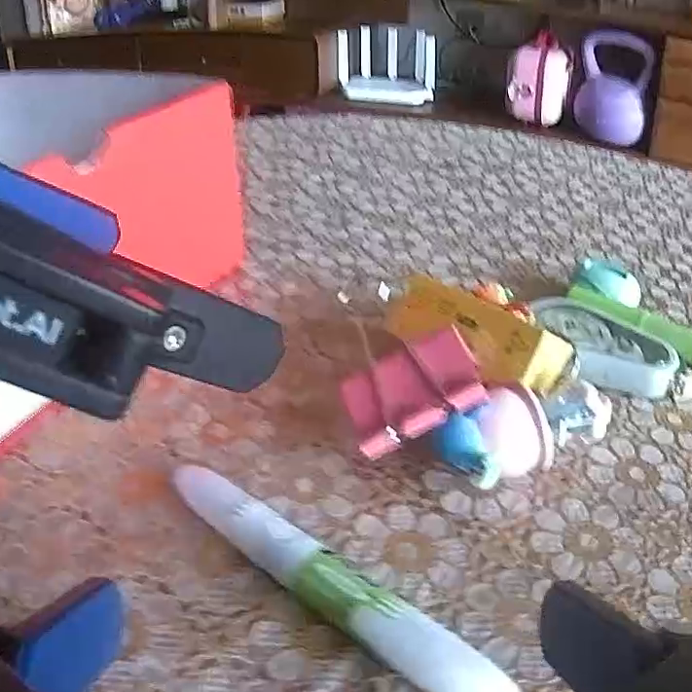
Measured across, the pink binder clip comes to 3.4 cm.
Lengthwise, the pink binder clip comes in at around 5.1 cm.
The distance between the lens and the red box is 31.9 cm.
